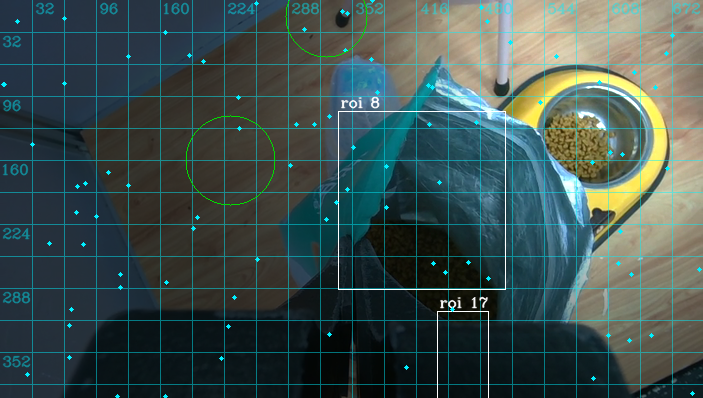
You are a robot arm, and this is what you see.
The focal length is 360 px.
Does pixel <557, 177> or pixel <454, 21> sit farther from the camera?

My answer is pixel <454, 21>.

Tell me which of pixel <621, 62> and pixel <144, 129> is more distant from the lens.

Farther: pixel <144, 129>

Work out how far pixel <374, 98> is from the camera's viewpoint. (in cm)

Looks like 30.8 cm.

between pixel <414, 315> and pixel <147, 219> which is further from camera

I'd go with pixel <147, 219>.

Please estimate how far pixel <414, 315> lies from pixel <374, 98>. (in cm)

~25.8 cm

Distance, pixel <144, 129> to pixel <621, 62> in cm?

Estimated: 69.9 cm.

